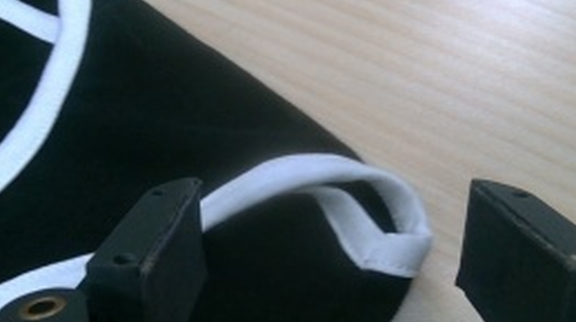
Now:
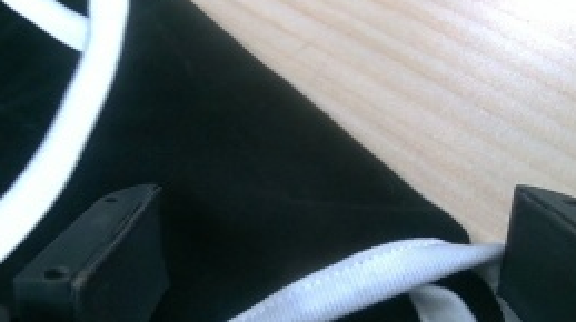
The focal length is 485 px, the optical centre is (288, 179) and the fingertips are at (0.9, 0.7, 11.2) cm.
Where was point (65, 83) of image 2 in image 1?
[41, 68]
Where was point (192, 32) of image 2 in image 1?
[140, 21]
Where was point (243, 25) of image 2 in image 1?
[181, 14]
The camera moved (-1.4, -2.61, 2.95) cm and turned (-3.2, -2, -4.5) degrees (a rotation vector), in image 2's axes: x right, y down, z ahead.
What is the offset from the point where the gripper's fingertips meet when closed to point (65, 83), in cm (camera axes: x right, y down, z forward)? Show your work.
In image 1: (41, 68)
Lens distortion: small
Corrected for the turn = (41, 68) rotated by (3.2, 2, 4.5) degrees = (69, 23)
Disparity in y = 23 - 83 = -60 px
Pixels from centre = 23 - 179 = -156 px
Depth = (focal length * move down - pixels from centre * move ahead) / disparity = (485 * (-2.61) - (-156) * 2.95) / (-60) = (-1265.85 - (-460.2)) / (-60) = -805.65 / (-60) = 13.4 cm
Right of the camera = (x - centre x) * depth / focal length = (65 - 288) * 13.4 / 485 = -6.2 cm
Down from the camera = (y - centre y) * depth / focal length = (83 - 179) * 13.4 / 485 = -2.7 cm
Offset = (right, down, depth) - fingertips = (-6.2, -2.7, 13.4) - (0.9, 0.7, 11.2) = (-7.1, -3.4, 2.2) cm
If I closed now, would that point be between the fingertips? no
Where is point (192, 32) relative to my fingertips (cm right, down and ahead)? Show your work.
In image 1: (140, 21)
Lens distortion: small
Corrected for the turn = (140, 21) rotated by (3.2, 2, 4.5) degrees = (169, -19)
Disparity in y = -19 - 32 = -51 px
Pixels from centre = -19 - 179 = -198 px
Depth = (focal length * move down - pixels from centre * move ahead) / disparity = (485 * (-2.61) - (-198) * 2.95) / (-51) = (-1265.85 - (-584.1)) / (-51) = -681.75 / (-51) = 13.4 cm
Right of the camera = (x - centre x) * depth / focal length = (192 - 288) * 13.4 / 485 = -2.7 cm
Down from the camera = (y - centre y) * depth / focal length = (32 - 179) * 13.4 / 485 = -4.1 cm
Offset = (right, down, depth) - fingertips = (-2.7, -4.1, 13.4) - (0.9, 0.7, 11.2) = (-3.6, -4.8, 2.2) cm
If I closed now, would that point be between the fingertips? no
